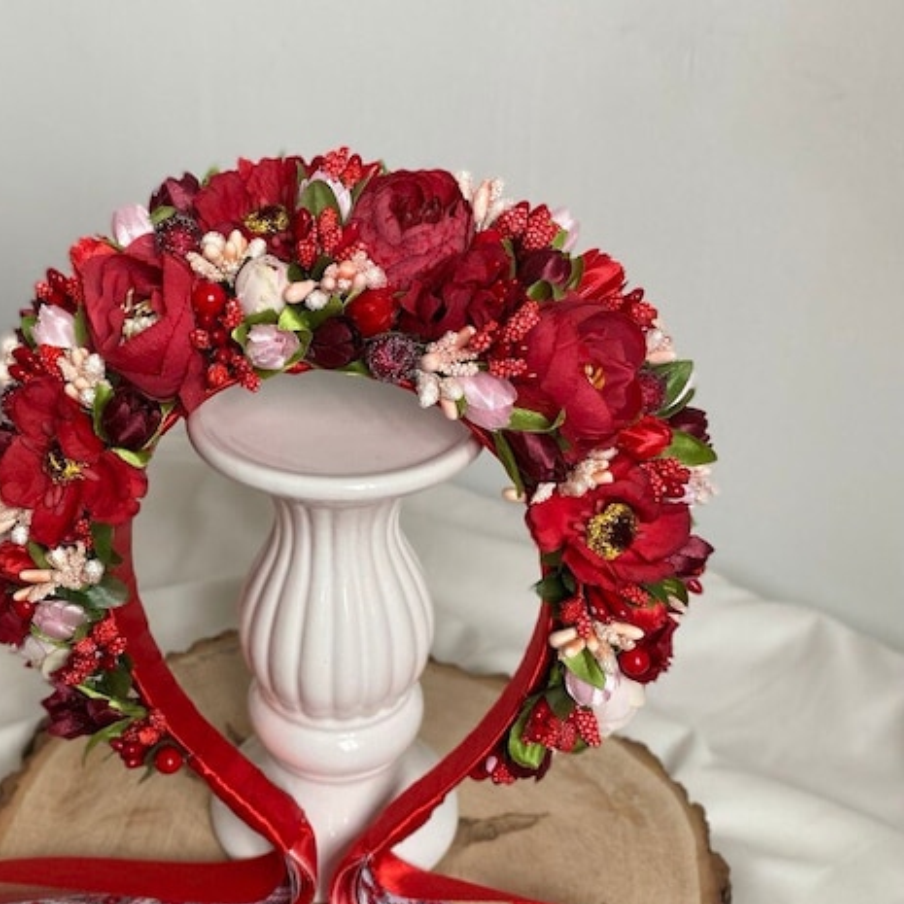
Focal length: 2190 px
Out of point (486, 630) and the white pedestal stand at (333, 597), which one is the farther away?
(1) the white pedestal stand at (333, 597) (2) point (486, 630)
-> 2
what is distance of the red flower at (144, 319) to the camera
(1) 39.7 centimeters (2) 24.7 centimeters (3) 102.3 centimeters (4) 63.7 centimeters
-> 4
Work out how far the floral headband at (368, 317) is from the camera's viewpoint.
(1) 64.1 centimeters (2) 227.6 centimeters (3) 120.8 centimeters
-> 1
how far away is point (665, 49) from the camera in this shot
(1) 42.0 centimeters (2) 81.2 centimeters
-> 2
